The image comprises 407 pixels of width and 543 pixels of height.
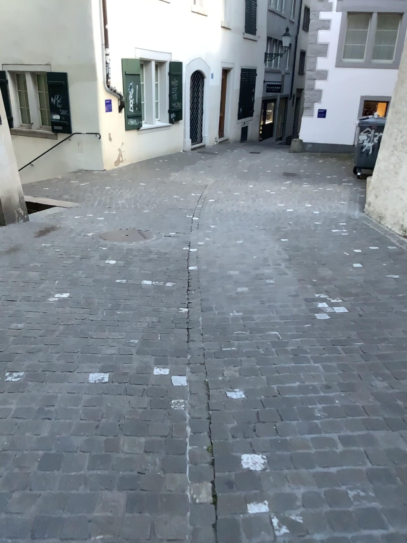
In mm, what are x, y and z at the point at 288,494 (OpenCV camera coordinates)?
(319, 851, 1678)

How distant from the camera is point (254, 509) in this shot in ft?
5.29

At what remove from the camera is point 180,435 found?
6.63 ft

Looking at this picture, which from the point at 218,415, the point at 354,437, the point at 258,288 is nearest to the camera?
the point at 354,437

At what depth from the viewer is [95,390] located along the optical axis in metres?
2.31

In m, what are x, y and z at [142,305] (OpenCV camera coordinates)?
(-0.47, 0.31, 3.52)

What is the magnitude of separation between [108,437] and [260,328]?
1.48 m

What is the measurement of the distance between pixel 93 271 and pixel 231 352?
6.41 ft

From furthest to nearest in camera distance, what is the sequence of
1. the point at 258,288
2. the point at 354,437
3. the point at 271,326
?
the point at 258,288
the point at 271,326
the point at 354,437

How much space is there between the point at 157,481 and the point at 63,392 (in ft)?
2.54

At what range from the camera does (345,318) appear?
3.30m

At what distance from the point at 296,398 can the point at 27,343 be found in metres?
1.64

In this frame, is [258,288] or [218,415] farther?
[258,288]

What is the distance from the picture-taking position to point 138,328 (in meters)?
3.10

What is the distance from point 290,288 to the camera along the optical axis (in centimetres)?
394

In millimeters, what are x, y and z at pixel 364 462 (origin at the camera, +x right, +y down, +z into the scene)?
(663, 805, 1846)

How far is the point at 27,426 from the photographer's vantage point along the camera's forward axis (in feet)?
6.56

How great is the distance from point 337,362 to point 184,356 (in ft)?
2.97

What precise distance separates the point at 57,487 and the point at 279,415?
104cm

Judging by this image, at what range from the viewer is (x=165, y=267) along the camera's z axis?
453 cm

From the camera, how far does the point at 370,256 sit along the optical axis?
486 cm

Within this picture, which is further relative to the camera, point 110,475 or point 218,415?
point 218,415
